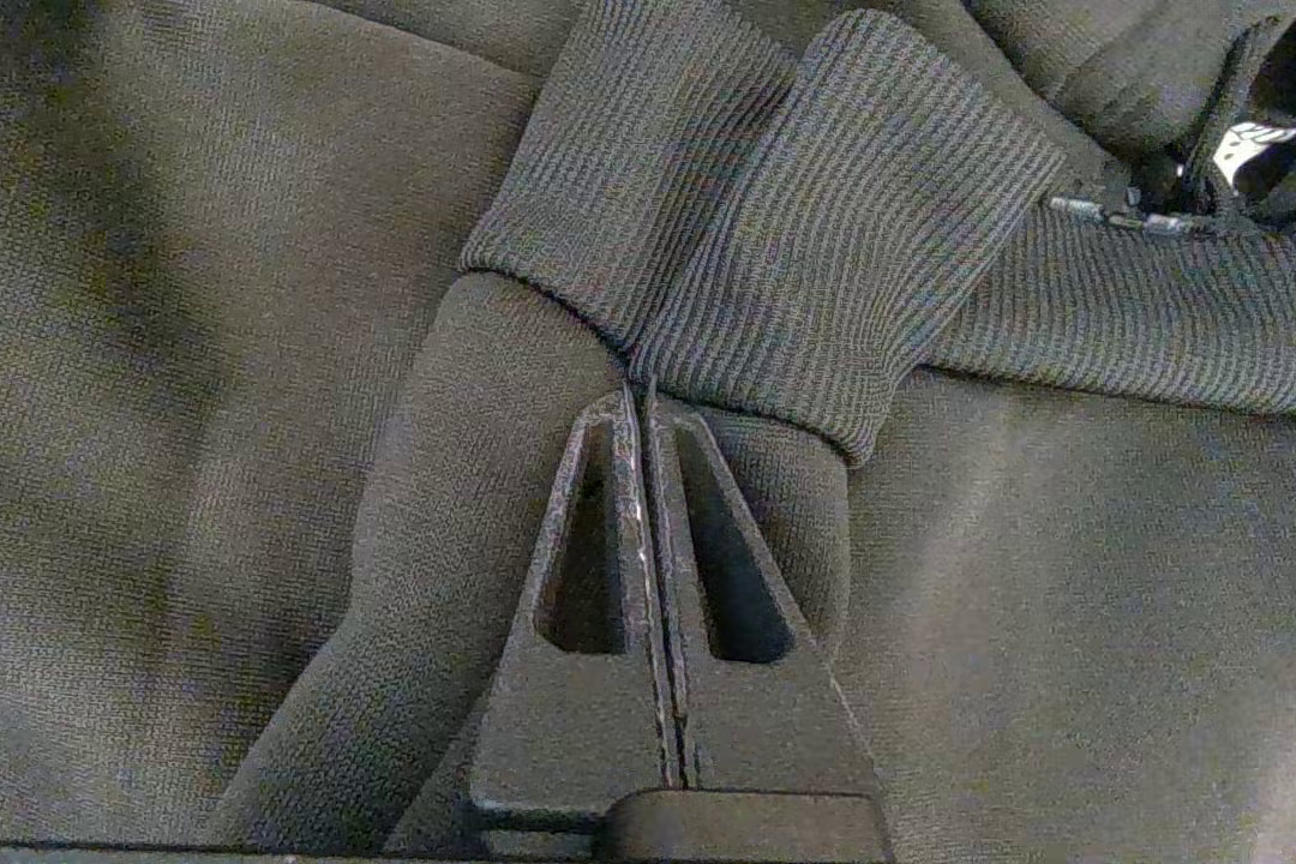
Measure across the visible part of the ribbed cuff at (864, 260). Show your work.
Actual span ≈ 4.3 cm
Opposite edges: (739, 175), (950, 319)
Span in the image = √((950 − 739)² + (319 − 175)²) = 255 px
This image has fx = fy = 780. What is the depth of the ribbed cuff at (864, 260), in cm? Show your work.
Depth = focal length × actual span / span in the image = 780 × 4.3 / 255 = 13.2 cm
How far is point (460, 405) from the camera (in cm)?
11.9
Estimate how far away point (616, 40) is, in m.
0.13
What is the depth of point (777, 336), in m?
0.12
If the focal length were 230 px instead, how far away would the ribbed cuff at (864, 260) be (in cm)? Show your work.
Depth = focal length × actual span / span in the image = 230 × 4.3 / 255 = 3.9 cm
